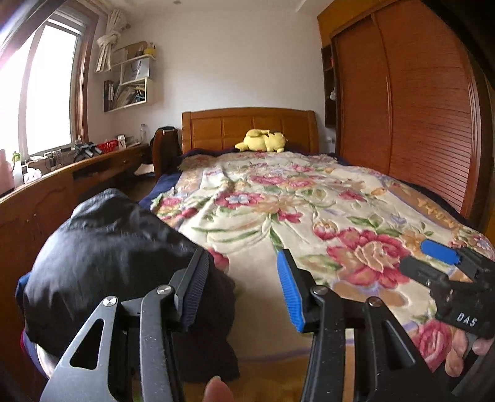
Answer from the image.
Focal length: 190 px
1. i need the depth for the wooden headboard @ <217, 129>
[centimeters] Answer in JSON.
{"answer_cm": 177.0}
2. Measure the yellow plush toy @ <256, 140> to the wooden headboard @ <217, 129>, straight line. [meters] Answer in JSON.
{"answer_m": 0.441}
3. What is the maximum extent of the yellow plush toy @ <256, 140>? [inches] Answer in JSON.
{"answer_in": 15.0}
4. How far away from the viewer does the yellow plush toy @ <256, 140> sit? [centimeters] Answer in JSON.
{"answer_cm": 162.4}
